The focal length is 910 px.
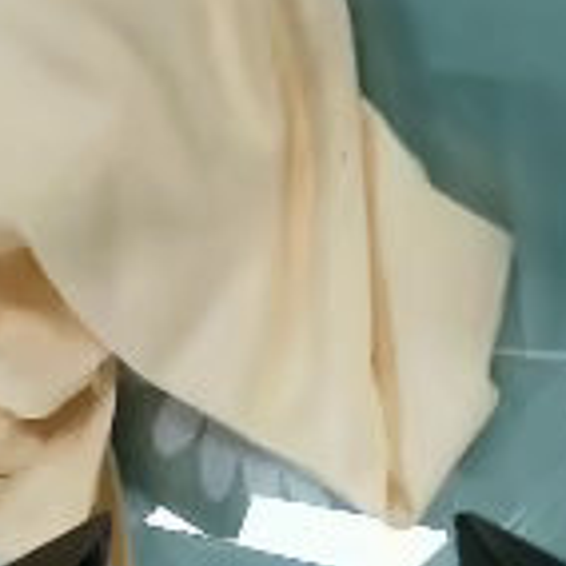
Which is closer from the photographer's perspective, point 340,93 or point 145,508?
point 340,93

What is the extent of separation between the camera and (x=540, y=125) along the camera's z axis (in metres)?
0.190

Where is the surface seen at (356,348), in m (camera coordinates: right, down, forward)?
(0.017, 0.015, 0.213)

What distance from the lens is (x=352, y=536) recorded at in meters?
0.260

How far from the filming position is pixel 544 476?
0.207 m

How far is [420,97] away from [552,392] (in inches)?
2.80

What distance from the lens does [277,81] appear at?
210 mm

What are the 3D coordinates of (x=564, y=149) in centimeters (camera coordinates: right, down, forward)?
(5.7, -2.7, 18.8)

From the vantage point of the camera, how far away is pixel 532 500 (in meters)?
0.210

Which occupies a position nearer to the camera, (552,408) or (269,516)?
(552,408)

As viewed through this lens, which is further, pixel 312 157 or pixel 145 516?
pixel 145 516

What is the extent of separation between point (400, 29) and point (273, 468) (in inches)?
5.20

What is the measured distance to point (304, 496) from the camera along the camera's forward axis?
0.873 feet

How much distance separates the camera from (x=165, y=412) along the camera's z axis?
29.4 centimetres

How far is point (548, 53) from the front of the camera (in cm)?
18.7

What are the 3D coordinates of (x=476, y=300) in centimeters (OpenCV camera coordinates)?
(4.2, 0.4, 20.1)

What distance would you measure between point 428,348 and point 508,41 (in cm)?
6.7

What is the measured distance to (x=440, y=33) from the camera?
7.88 inches

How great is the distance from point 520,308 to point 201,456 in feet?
0.424

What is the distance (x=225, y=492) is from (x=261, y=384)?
0.076m

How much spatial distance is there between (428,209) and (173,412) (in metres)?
0.126
